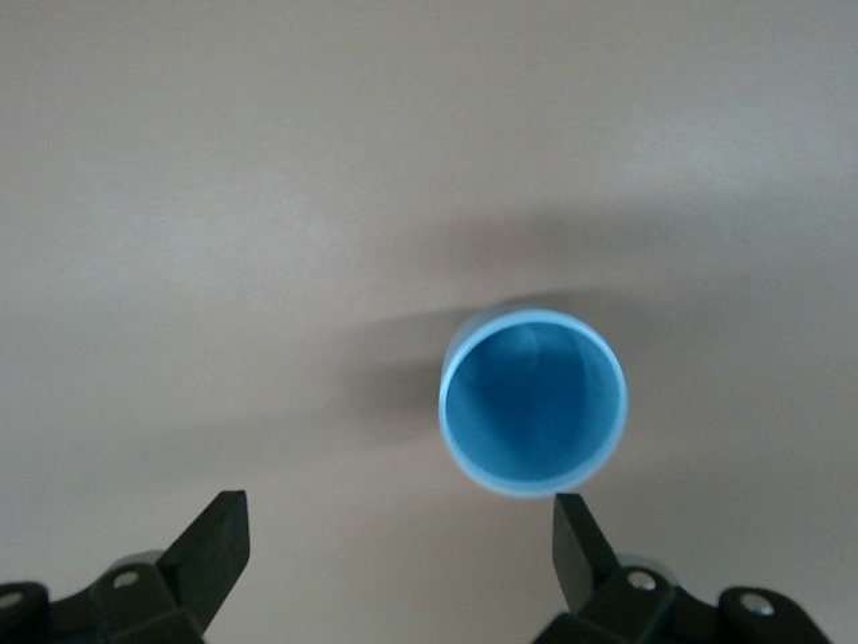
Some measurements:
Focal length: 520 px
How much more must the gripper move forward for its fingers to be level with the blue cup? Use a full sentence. The forward distance from the fingertips along the gripper's axis to the blue cup is 0.139 m.
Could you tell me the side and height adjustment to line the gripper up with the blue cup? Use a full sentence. Getting the TCP in line with the blue cup takes 0.069 m right and 0.009 m up.
